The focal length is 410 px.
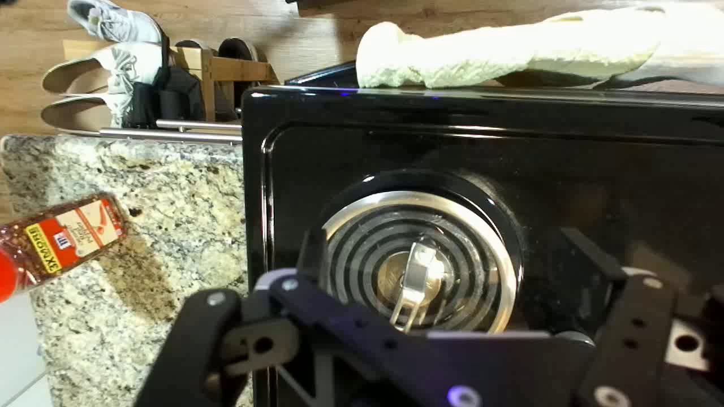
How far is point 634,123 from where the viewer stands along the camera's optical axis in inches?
12.20

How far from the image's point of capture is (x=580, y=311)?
139 mm

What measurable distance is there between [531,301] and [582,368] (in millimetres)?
308

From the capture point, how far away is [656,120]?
30.8 centimetres

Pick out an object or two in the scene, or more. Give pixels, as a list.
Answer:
- glass lid (418, 271)

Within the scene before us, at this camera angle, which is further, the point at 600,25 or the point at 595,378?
the point at 600,25

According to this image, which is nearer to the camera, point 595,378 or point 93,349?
point 595,378

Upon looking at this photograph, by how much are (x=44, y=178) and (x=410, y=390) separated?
50.0 cm

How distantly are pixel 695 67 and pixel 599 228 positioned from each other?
188 mm

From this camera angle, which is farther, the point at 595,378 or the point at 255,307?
the point at 255,307

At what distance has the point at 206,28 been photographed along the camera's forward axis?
1.241m

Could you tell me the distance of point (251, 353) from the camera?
0.377 ft

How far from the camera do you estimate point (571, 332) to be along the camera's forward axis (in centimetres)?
36.0

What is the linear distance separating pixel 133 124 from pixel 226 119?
200 mm

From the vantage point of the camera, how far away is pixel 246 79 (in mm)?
1023

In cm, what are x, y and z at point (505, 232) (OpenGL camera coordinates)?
(11.5, -2.2, -33.7)

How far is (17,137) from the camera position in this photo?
434 mm

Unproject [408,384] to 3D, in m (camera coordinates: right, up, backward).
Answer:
(0.008, -0.031, -0.072)
